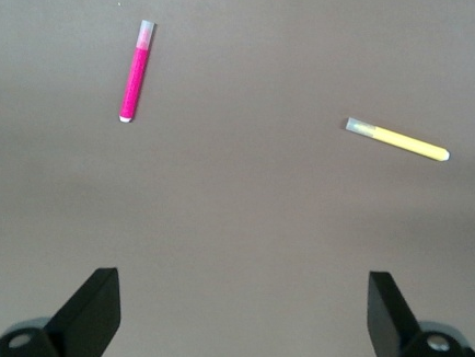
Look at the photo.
> In camera terms, does the TCP go up or down to point at the magenta pen at pixel (138, 64)? Answer in a sentence.
Go up.
> Left or right of the claw is the magenta pen at pixel (138, 64)? Tell me briefly.
Left, that's it.
